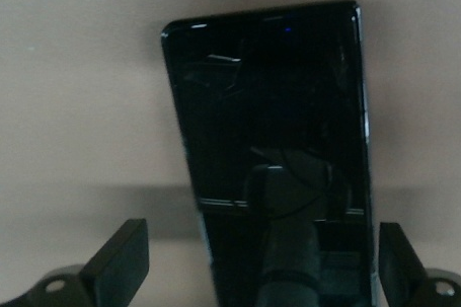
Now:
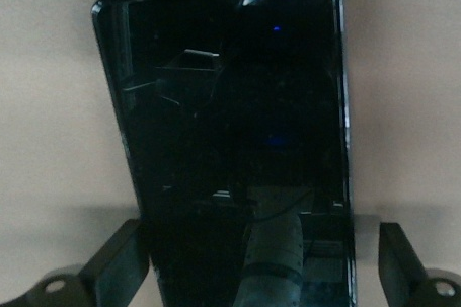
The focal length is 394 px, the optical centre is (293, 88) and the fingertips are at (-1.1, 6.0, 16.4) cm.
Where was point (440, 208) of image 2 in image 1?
[440, 193]
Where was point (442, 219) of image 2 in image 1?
[442, 202]
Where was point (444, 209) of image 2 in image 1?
[444, 194]
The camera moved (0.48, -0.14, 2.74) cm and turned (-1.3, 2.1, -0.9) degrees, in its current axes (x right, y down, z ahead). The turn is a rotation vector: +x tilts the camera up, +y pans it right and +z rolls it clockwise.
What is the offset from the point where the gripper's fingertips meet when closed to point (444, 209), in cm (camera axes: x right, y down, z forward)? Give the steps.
Match in image 1: (444, 194)
Lens distortion: small
With the camera's turn undone = (444, 194) rotated by (1.3, -2.1, 0.9) degrees = (425, 185)
Disparity in y = 185 − 209 = -24 px
Pixels from centre = 185 − 88 = 97 px
Depth = (focal length × move down − pixels from centre × move ahead) ÷ disparity = (394 × (-0.14) − 97 × 2.74) ÷ (-24) = (-55.16 − 265.78) ÷ (-24) = -320.94 ÷ (-24) = 13.4 cm
Right of the camera = (x − centre x) × depth ÷ focal length = (444 − 293) × 13.4 ÷ 394 = 5.1 cm
Down from the camera = (y − centre y) × depth ÷ focal length = (209 − 88) × 13.4 ÷ 394 = 4.1 cm
From the fingertips = (right, down, depth) − fingertips = (5.1, 4.1, 13.4) − (-1.1, 6.0, 16.4) = (6.2, -1.9, -3.0) cm
Would the fingertips close on that exact spot? no
